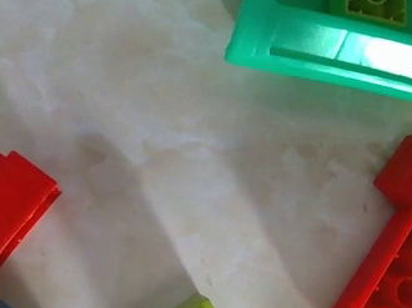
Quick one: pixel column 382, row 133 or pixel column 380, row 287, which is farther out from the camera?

pixel column 382, row 133

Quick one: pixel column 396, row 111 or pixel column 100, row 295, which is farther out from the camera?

pixel column 396, row 111

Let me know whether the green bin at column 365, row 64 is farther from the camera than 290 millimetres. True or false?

false

